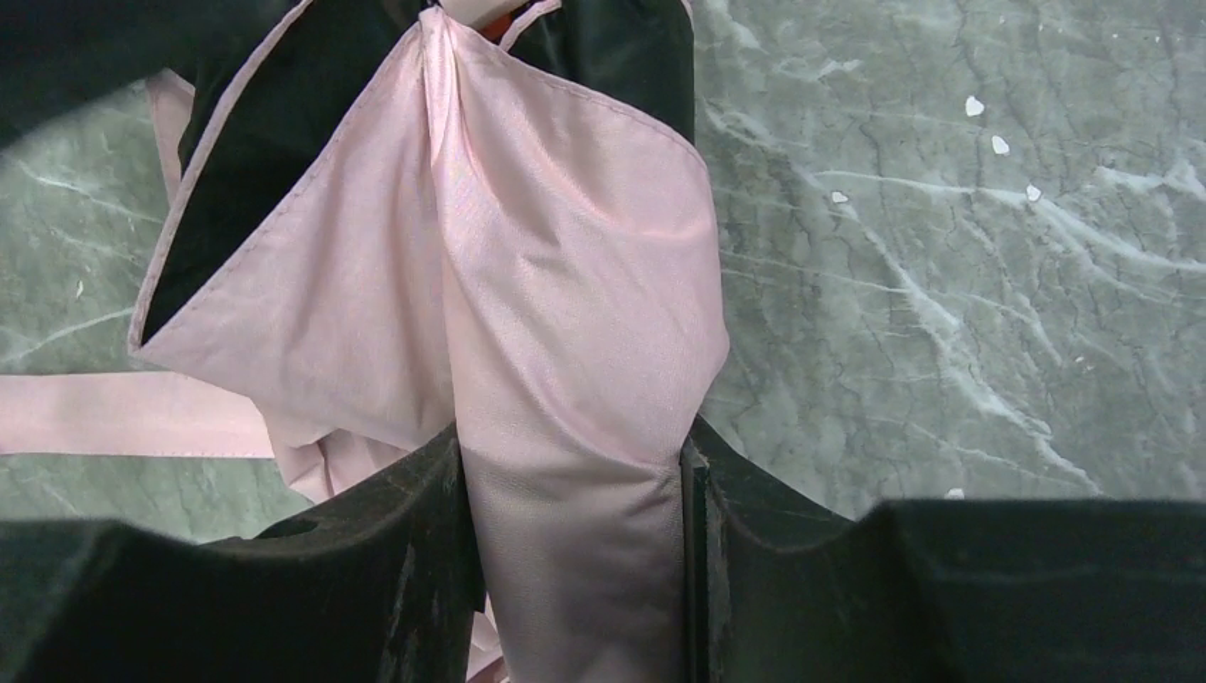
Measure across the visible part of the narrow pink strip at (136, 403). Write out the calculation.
Real span: about 2.8 cm
Endpoints: (136, 373), (136, 454)
Apparent span = 454 - 373 = 81 px
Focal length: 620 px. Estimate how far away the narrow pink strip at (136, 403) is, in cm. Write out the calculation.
Depth = focal length * real span / apparent span = 620 * 2.8 / 81 = 21.4 cm
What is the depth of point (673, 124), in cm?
11.5
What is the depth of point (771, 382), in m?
0.159
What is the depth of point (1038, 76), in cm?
13.9
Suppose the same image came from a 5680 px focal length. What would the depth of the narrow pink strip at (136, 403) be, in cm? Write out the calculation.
Depth = focal length * real span / apparent span = 5680 * 2.8 / 81 = 196.3 cm
